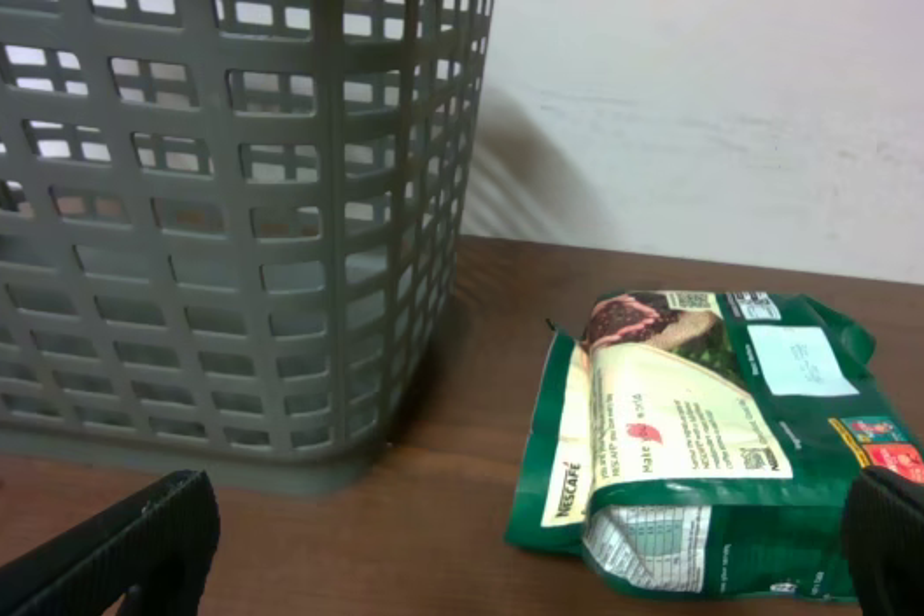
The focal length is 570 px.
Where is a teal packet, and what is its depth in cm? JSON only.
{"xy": [713, 413], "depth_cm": 28.2}
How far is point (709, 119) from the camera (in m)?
0.554
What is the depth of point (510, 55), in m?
0.537
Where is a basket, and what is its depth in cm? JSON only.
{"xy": [228, 139], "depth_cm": 17.7}
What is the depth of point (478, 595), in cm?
26.1
